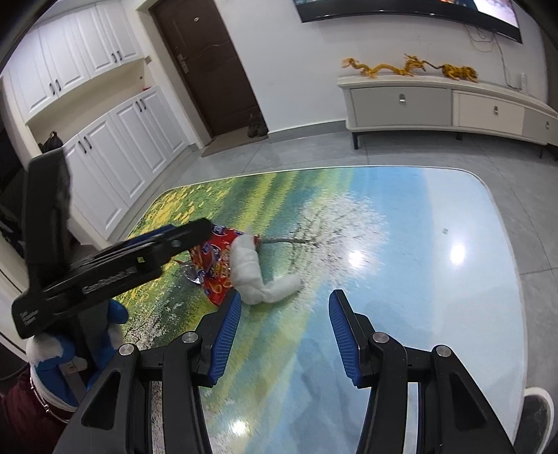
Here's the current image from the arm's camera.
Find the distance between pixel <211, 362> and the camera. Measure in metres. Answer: Somewhere near 0.066 metres.
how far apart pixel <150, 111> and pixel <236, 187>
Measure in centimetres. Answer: approx 216.1 centimetres
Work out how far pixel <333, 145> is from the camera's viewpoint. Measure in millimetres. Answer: The camera is 1302 millimetres from pixel <333, 145>.
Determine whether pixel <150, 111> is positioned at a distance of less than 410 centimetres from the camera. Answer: yes
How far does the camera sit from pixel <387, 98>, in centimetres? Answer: I'd estimate 90.5 centimetres.
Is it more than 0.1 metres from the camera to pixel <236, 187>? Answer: yes
